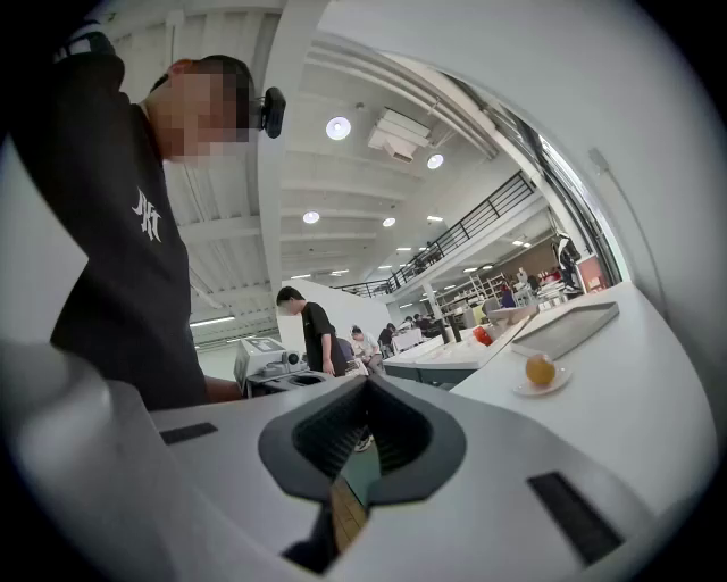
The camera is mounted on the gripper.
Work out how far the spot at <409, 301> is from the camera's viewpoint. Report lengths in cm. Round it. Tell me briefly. The depth of the spot at <409, 301> is 722 centimetres.
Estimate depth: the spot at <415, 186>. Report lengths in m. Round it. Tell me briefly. The camera is separated from the spot at <415, 186> by 5.20 metres.
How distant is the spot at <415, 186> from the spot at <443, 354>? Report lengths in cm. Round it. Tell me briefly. The straight-line distance between the spot at <443, 354> and the spot at <415, 186> is 595 centimetres.
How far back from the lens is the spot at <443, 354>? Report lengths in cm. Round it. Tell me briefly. The range from the camera to the spot at <443, 354> is 86 centimetres.
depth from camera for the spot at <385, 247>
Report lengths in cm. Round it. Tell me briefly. Along the camera's viewing axis, the spot at <385, 247> is 682 centimetres out.
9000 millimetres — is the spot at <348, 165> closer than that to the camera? Yes
